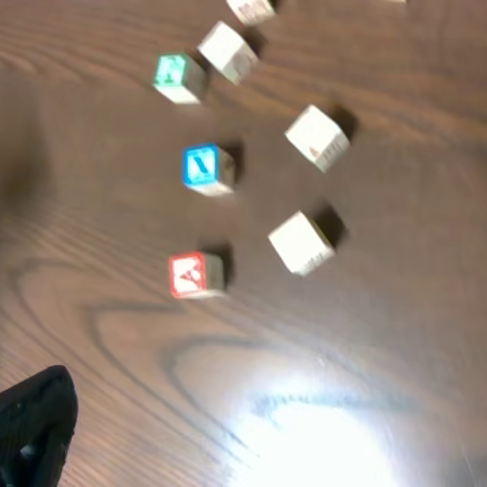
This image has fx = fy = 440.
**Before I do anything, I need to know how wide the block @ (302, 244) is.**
I'd put it at 33 millimetres.

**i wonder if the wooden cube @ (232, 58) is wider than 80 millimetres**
No

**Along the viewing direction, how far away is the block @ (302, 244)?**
Estimated at 306 millimetres.

